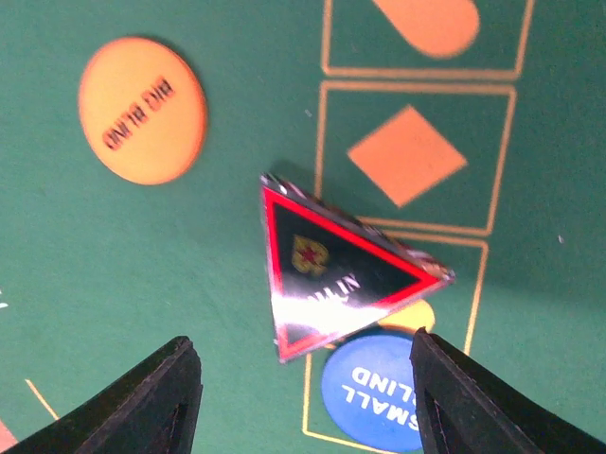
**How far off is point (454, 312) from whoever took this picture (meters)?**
0.122

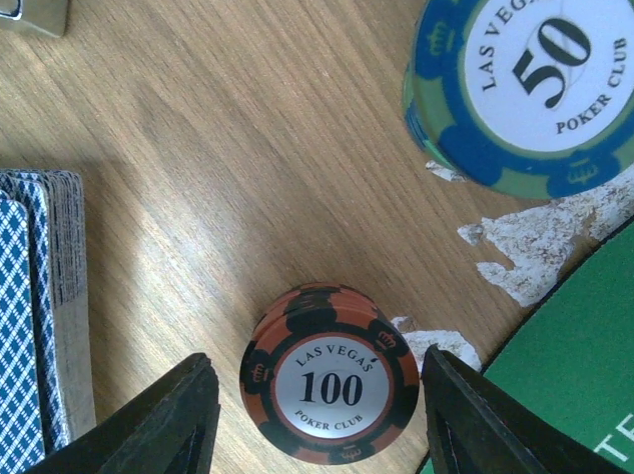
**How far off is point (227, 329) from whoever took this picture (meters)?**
0.111

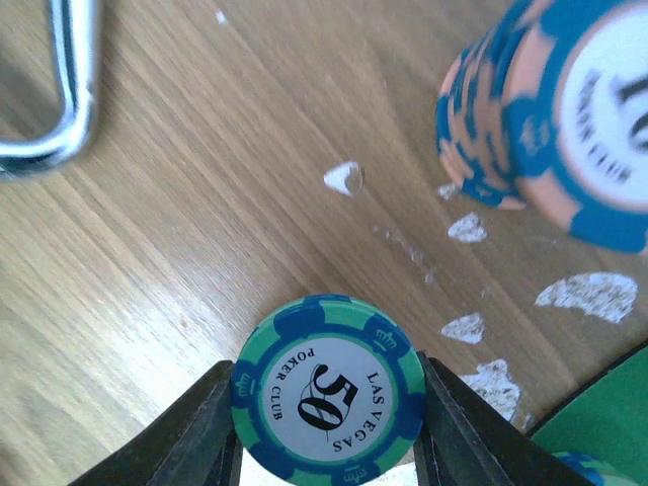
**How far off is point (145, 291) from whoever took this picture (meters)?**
0.106

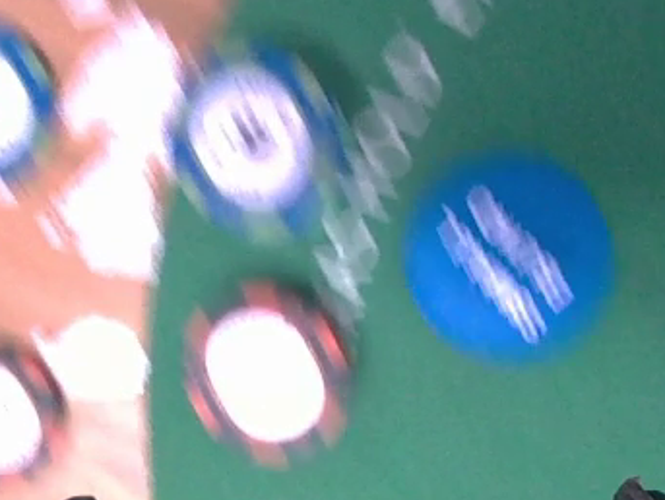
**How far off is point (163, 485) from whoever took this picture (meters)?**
0.201

